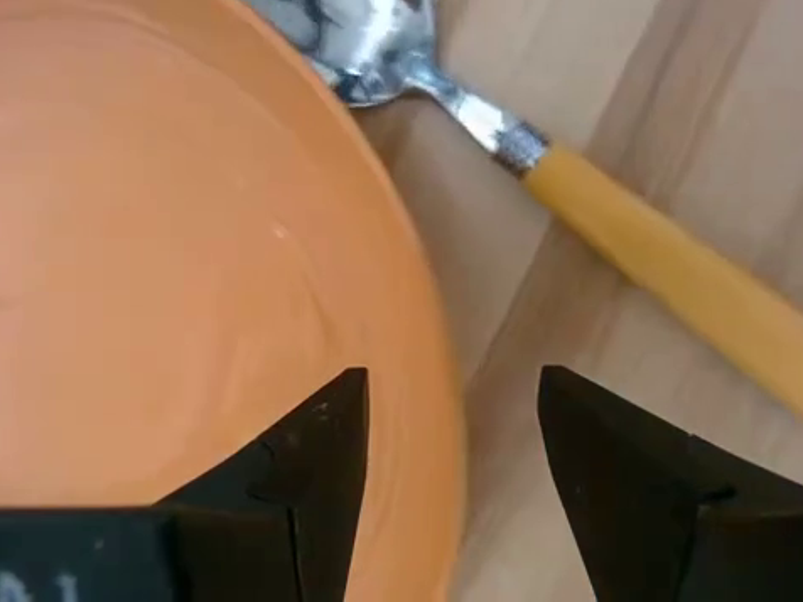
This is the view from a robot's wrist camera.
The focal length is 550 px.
### Tell me the along-axis distance from the gripper's tips to the spoon at <360, 34>. Use cm.
5.7

### Lateral shift needed to align the end effector with the spoon at <360, 34>? Use cm.
2.2 to the left

### lateral offset of the orange-yellow handle at <773, 341> from the gripper fingers? Use cm.
7.7 to the right

### vertical offset, wrist-cam image, gripper line to the spoon at <360, 34>
Use cm.
7.3 up

### What is the current distance between the fingertips and the plate at <142, 262>? Use cm.
10.3

### How far off is the orange-yellow handle at <773, 341> from whoever took this picture? Use cm.
12.8

### For the orange-yellow handle at <773, 341>, give the up-or-down offset from the gripper's boresight in the wrist image. Use cm.
0.3 up

